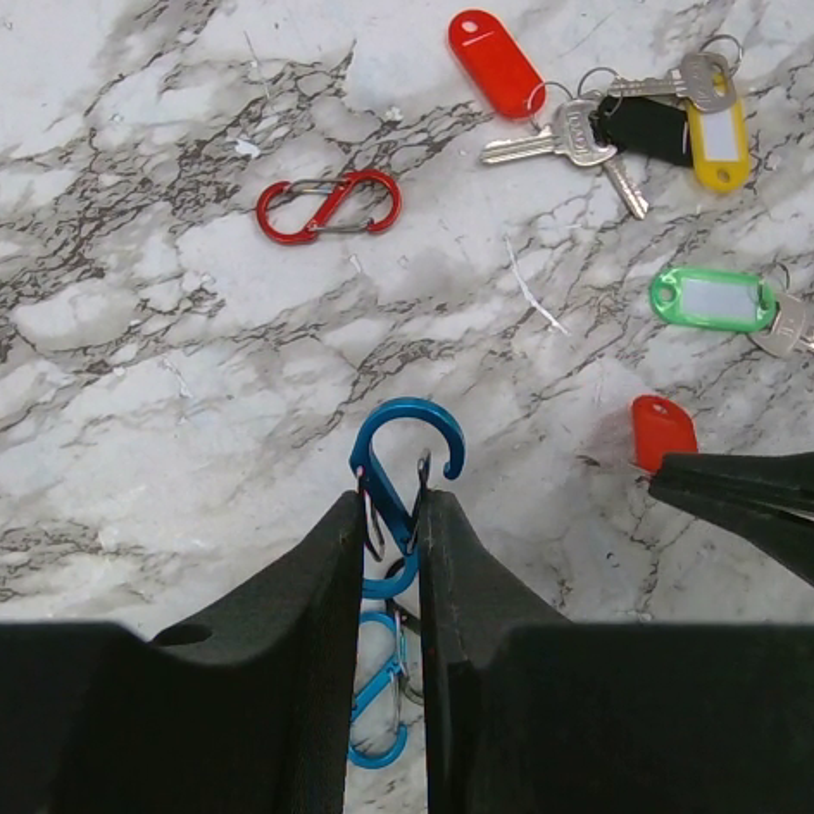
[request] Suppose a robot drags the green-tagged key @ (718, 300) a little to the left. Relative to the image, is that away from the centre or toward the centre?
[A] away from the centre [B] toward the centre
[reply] B
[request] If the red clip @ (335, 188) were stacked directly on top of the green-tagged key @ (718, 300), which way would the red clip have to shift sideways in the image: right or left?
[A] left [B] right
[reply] B
